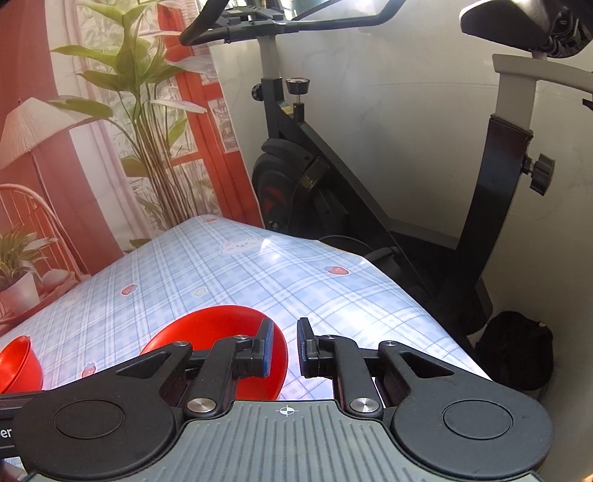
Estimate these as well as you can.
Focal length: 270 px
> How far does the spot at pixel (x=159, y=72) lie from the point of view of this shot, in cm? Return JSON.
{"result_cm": 49.9}
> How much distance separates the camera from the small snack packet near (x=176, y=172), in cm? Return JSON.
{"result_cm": null}
